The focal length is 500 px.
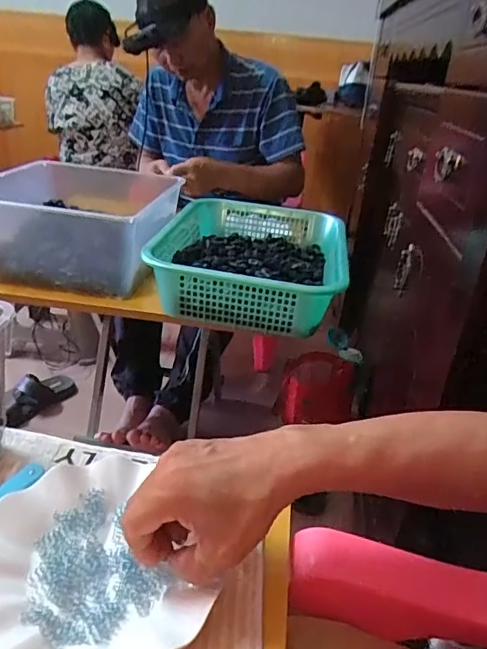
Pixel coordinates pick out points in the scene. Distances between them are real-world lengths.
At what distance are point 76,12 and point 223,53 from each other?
94.7 cm

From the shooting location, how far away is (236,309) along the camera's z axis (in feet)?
2.35

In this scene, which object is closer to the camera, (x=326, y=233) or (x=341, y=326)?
(x=326, y=233)

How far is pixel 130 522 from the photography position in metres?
0.33

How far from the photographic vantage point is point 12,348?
4.813ft

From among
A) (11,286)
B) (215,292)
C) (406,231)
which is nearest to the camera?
(215,292)

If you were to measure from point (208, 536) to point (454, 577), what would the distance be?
22.8cm

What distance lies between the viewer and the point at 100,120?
1.75m

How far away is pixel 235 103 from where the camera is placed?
50.82 inches

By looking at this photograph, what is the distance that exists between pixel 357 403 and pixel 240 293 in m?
0.76

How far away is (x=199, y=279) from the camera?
2.273 ft

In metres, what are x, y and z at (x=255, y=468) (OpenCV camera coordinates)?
(0.008, 0.099, 0.341)

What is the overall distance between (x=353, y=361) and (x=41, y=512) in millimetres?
1008

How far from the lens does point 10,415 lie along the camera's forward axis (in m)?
1.24

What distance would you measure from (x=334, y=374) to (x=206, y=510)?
1003 millimetres

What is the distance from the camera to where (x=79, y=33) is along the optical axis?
6.158 feet

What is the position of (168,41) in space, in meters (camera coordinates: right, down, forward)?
(-0.174, -0.659, 1.158)

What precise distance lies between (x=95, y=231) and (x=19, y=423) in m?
0.74

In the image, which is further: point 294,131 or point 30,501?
point 294,131

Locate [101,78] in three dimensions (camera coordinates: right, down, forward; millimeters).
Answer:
(-498, -861, 1739)

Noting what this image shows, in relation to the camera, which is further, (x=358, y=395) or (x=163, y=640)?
(x=358, y=395)

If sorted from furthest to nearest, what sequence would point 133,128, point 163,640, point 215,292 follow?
1. point 133,128
2. point 215,292
3. point 163,640

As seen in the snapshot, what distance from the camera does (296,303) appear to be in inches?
27.05
